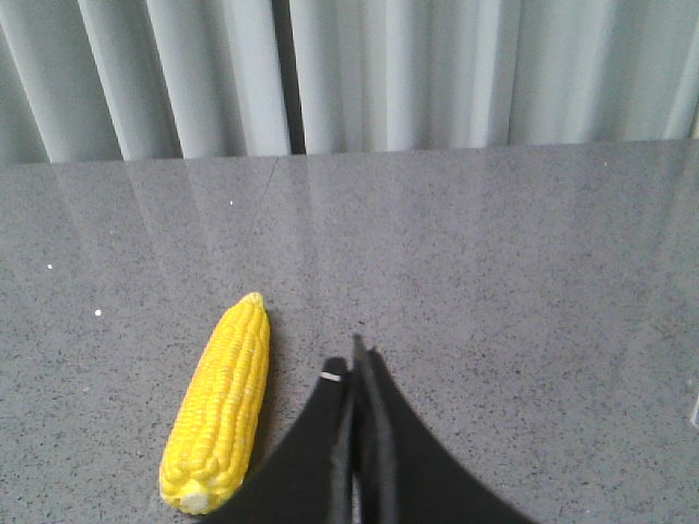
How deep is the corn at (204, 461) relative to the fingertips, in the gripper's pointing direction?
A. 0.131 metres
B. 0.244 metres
A
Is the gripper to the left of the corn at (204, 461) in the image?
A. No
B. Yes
A
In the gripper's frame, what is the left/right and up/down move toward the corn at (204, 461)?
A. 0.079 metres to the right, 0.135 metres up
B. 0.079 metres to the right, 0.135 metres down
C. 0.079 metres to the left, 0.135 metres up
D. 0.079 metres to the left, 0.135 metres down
D
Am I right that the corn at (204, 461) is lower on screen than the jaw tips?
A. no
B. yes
B
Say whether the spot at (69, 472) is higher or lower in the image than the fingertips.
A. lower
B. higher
A
